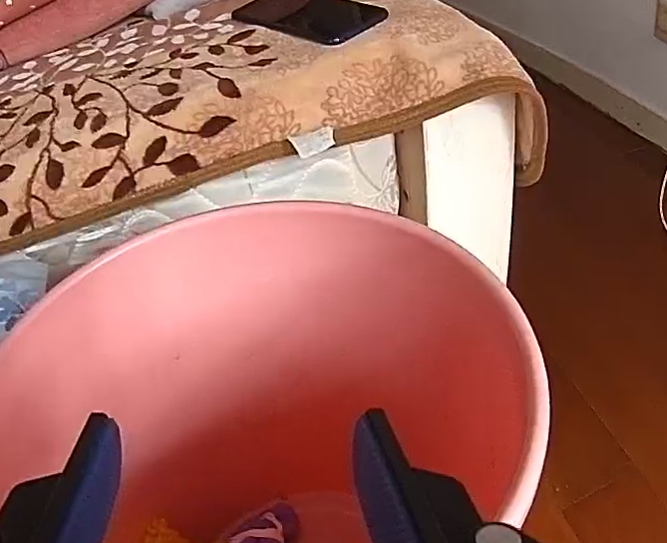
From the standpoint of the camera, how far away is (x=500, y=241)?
2.029 feet

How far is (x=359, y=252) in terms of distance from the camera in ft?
0.937

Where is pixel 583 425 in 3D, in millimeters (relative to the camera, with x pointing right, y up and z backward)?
(333, -198, -743)

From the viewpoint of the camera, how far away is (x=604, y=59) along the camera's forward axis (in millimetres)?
1301

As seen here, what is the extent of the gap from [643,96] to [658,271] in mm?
506

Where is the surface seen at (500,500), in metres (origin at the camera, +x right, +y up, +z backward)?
(0.051, -0.067, -0.169)

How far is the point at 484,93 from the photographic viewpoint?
1.522 ft

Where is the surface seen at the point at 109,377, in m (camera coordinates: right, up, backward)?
(-0.111, -0.054, -0.291)

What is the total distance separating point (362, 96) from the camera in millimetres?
472

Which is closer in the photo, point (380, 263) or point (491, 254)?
point (380, 263)

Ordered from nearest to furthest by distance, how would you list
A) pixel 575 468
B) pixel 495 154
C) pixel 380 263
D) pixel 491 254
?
pixel 380 263 → pixel 495 154 → pixel 491 254 → pixel 575 468

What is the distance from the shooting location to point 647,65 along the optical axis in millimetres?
1175

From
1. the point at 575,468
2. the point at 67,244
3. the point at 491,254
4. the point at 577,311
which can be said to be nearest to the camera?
the point at 67,244

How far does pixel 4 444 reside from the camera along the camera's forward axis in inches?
8.61

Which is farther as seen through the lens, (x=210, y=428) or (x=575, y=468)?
(x=575, y=468)

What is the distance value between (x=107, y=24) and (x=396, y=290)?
19.99 inches

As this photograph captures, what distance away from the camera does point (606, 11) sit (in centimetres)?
122.7

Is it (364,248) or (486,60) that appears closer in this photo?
(364,248)

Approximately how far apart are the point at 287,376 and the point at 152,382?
2.94 inches

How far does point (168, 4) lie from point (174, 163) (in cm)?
29.0

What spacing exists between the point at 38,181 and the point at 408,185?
12.57 inches

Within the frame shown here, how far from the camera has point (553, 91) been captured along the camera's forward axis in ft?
4.741

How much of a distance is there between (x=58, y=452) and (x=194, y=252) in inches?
4.61
